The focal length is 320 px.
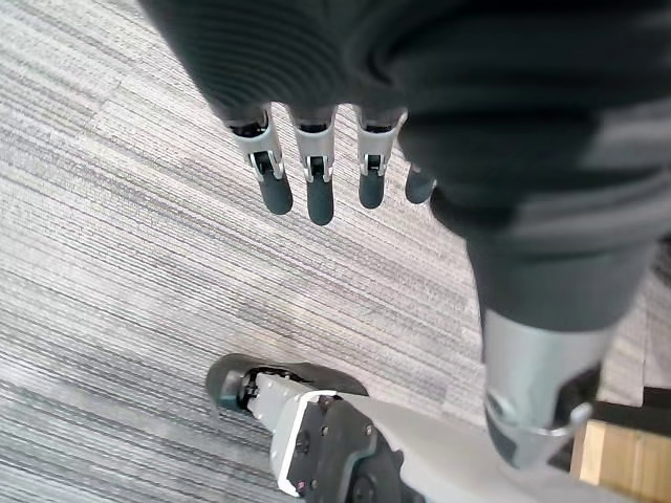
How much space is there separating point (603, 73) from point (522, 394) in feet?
0.186

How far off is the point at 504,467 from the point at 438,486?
0.021 metres

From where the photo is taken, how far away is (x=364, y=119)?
0.126 metres

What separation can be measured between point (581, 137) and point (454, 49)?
0.073 feet

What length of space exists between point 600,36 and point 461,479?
108 millimetres

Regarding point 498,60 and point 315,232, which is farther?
point 315,232

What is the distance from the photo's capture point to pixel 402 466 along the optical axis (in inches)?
4.29

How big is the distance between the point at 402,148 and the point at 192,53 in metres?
0.054

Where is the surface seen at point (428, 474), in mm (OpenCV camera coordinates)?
(26, 68, 100)

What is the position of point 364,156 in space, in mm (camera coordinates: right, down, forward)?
(9, -50, 153)

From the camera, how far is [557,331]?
0.188 feet

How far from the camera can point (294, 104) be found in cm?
8.3

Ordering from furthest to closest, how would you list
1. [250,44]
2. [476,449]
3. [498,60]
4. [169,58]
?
[169,58]
[476,449]
[250,44]
[498,60]

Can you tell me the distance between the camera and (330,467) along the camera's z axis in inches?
5.56

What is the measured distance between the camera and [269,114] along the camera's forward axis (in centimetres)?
10.9

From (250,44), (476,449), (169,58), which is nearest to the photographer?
(250,44)

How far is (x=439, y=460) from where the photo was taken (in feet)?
0.337

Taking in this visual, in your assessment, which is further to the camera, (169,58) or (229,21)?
(169,58)

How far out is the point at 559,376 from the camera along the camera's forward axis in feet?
0.197

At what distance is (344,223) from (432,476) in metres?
0.384

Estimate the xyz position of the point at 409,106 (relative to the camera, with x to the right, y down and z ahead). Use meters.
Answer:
(0.011, -0.027, 0.056)

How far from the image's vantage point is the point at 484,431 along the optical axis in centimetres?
44.9

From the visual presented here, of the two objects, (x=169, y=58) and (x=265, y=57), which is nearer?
(x=265, y=57)
